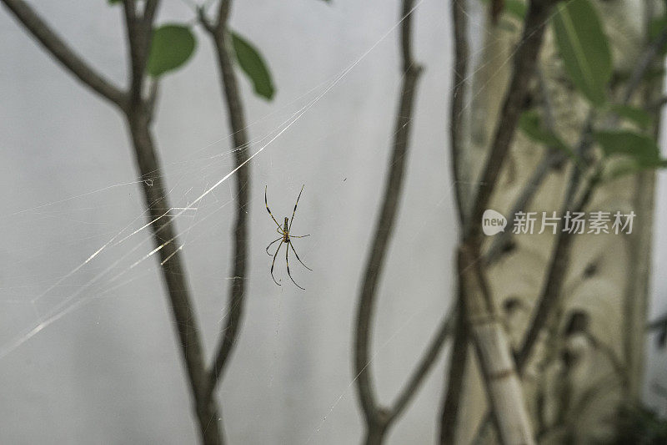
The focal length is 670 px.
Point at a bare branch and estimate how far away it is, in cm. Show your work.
Pixel: (554, 278)
Edges: (519, 370), (599, 169)
Span in the image = sqrt((599 - 519)^2 + (370 - 169)^2) = 216 px
Actual span ≈ 27.3 cm
Distance = focal length * actual span / span in the image = 670 * 27.3 / 216 = 84.7 cm
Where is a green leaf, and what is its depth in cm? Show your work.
Pixel: (253, 66)
Edges: (233, 32), (271, 98)
Span in the image = sqrt((271 - 233)^2 + (98 - 32)^2) = 76 px
Actual span ≈ 7.3 cm
Distance = focal length * actual span / span in the image = 670 * 7.3 / 76 = 64.4 cm
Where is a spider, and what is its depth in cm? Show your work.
Pixel: (285, 240)
Edges: (267, 186), (297, 286)
Span in the image = sqrt((297 - 267)^2 + (286 - 186)^2) = 104 px
Actual span ≈ 9.0 cm
Distance = focal length * actual span / span in the image = 670 * 9.0 / 104 = 58.0 cm
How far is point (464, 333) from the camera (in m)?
0.792
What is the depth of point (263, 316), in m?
0.618
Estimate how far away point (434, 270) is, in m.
0.776
